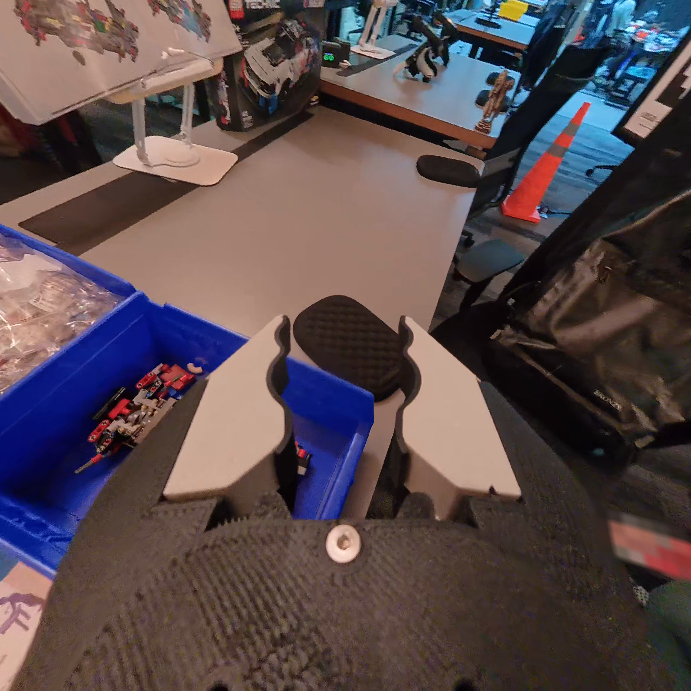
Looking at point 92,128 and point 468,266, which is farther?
point 92,128

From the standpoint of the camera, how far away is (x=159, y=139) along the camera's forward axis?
0.71 m

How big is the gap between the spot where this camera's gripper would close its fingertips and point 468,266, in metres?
0.62

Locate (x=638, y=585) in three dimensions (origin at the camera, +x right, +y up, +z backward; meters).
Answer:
(0.403, -0.330, -0.399)

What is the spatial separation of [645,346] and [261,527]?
77.0 cm

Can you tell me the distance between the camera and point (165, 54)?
507mm

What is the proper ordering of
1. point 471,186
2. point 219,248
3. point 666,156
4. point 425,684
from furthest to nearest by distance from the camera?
1. point 471,186
2. point 666,156
3. point 219,248
4. point 425,684

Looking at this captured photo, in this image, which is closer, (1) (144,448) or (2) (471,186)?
(1) (144,448)

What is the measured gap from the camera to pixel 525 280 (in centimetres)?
85.4

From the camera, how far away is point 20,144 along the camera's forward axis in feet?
5.88

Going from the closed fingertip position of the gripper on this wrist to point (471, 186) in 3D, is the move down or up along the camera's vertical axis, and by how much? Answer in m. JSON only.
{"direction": "up", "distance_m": 0.432}

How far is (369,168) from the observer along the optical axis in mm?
791

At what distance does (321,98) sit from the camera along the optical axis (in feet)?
3.42

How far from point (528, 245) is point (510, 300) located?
1649 millimetres

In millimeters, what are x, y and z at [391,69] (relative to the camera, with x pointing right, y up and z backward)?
(189, 1137, -1193)

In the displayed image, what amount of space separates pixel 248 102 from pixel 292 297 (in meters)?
0.66

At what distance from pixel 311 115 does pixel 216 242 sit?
711mm

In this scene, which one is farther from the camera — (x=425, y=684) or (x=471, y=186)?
(x=471, y=186)

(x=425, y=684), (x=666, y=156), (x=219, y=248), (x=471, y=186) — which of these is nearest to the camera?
(x=425, y=684)

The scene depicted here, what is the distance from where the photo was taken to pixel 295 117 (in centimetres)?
91.8

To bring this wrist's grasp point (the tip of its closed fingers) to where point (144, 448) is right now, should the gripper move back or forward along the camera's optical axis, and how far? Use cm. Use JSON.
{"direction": "back", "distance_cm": 8.2}

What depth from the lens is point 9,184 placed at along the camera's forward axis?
161.1cm

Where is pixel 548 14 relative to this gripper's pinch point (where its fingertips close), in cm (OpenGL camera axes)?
(212.0, 343.6, -287.3)

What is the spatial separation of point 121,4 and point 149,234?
0.33 metres

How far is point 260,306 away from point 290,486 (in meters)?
0.27

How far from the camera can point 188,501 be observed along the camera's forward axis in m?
0.06

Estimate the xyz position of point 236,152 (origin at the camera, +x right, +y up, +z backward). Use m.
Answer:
(-0.275, 0.489, -0.735)
